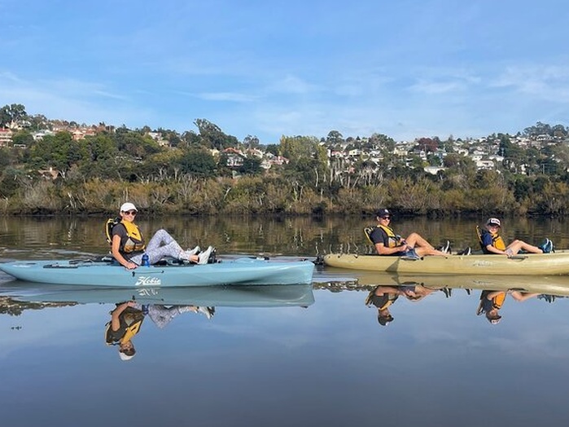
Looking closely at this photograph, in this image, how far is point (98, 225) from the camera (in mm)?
39081

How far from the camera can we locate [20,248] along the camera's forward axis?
20.8 m

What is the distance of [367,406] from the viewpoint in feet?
18.4

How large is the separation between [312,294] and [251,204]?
44.5m

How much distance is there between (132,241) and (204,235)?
706 inches

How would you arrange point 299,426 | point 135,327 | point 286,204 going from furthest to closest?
point 286,204 > point 135,327 > point 299,426

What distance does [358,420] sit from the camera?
528cm

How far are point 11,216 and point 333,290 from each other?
1880 inches

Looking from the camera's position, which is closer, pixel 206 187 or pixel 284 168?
pixel 206 187

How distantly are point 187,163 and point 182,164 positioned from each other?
577 millimetres

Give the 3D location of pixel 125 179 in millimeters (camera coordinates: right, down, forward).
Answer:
(-16417, -3498, 64288)

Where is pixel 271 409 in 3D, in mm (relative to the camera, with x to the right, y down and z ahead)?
(-117, 1776, 5579)

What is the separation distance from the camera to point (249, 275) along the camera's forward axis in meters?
11.6

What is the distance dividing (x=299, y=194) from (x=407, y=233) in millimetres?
26285

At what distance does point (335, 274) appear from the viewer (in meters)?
13.6

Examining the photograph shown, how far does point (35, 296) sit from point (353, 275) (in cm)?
635

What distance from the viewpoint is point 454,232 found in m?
30.7

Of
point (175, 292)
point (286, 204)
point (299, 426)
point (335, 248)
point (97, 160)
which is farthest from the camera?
point (97, 160)

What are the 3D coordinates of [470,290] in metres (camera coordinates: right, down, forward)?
(3.50, 1.44, 11.40)

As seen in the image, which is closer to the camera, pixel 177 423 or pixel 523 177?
pixel 177 423

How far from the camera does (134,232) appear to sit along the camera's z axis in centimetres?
1156

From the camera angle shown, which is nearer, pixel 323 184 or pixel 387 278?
pixel 387 278

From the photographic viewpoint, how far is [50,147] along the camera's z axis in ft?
246
